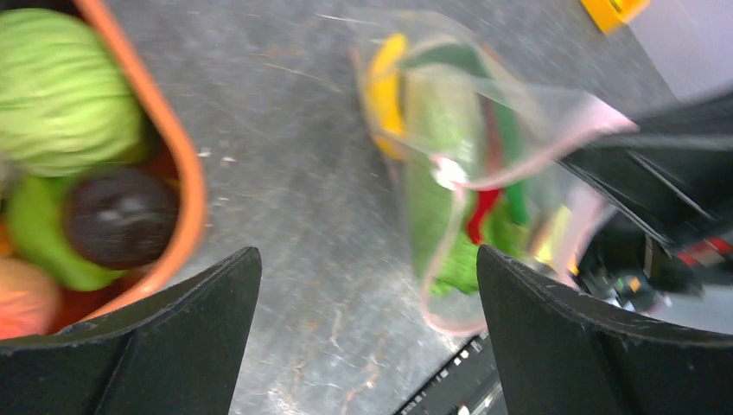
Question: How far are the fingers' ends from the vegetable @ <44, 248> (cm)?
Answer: 21.9 centimetres

